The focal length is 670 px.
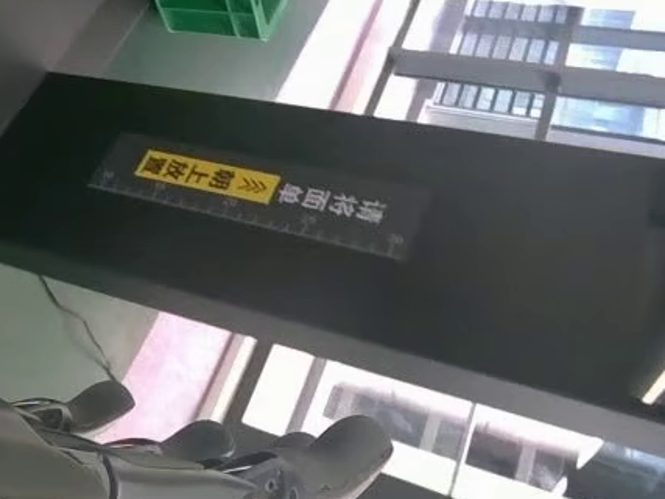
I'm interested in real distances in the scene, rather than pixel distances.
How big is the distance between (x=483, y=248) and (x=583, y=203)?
57 mm

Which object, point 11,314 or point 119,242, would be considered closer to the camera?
point 119,242

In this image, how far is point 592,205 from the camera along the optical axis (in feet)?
1.224

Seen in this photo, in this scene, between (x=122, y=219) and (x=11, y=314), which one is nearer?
(x=122, y=219)

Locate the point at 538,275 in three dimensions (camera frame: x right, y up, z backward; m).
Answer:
(0.098, -0.013, -0.352)

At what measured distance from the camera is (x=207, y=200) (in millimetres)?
394

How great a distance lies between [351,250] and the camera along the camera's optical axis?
0.367 metres

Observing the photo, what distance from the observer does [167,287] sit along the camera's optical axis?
1.193 ft

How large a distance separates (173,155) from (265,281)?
0.114m

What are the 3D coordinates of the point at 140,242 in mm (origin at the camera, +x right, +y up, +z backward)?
(-112, 4, -380)

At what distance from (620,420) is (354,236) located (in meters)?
0.150

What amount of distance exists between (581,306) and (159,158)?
0.251 meters

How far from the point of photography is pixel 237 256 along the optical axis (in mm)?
371

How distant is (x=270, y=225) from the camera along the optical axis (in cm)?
38.0

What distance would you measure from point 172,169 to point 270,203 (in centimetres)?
7.1

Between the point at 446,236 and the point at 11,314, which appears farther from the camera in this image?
the point at 11,314

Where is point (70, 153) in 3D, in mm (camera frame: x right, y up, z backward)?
(-174, 64, -425)

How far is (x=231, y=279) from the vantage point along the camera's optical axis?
0.363 meters

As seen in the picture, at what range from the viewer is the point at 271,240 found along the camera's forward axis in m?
0.375

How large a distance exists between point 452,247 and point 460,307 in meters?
0.035

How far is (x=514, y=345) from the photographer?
0.333 meters
